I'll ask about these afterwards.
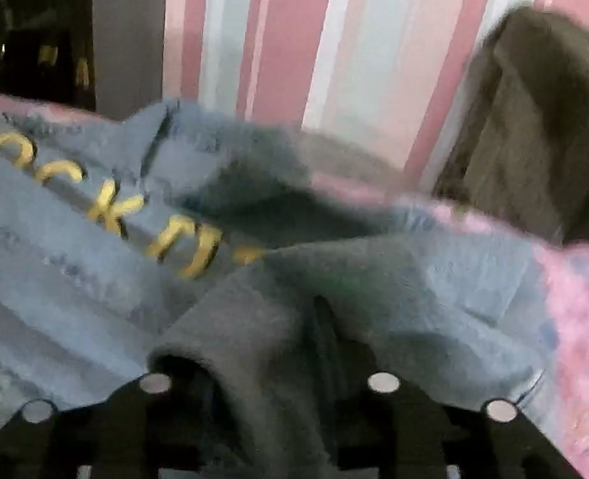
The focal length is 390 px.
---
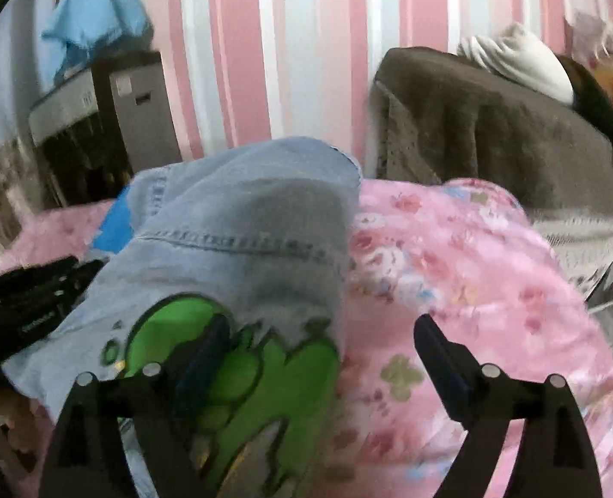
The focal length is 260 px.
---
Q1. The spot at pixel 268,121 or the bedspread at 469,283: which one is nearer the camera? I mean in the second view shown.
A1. bedspread at 469,283

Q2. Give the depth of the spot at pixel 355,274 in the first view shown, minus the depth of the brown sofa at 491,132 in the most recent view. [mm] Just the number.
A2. -132

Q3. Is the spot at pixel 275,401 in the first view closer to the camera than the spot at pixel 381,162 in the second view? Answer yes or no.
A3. yes

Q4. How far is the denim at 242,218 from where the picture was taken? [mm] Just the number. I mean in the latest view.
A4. 159

